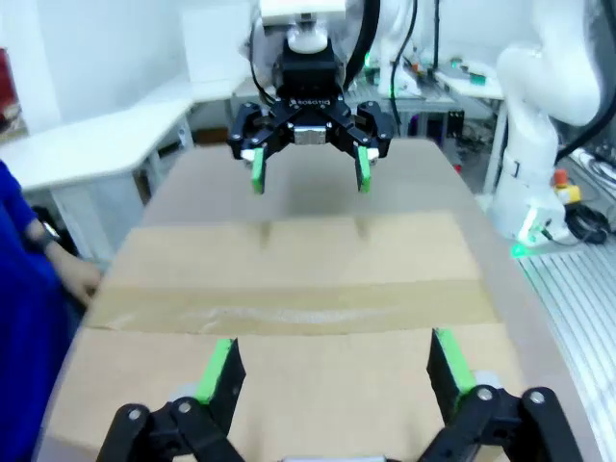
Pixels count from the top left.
Q: Camera-to-surface at (69, 93) range?
A: roughly 4.7 feet
Q: Checking: how far is the surface at (421, 258) from my camera right now?
A: roughly 1.0 feet
Q: If I drew a straight line from the surface at (572, 274) to the surface at (178, 61), how long would it be?
A: roughly 10.4 feet
Q: Distance from camera to the surface at (551, 309): does it exceed 2.3 feet? Yes or no?
A: no
Q: Which of these is closer to the viewer: the surface at (572, 274) or the surface at (178, 61)?
A: the surface at (572, 274)
Q: How far is the surface at (122, 51) from me, looking through this camera?
A: roughly 5.9 feet
Q: Work out how far the surface at (551, 309) is from the surface at (122, 51).
A: roughly 8.4 feet
Q: How far off is the surface at (211, 120) from whoever took this picture?
A: roughly 9.3 feet
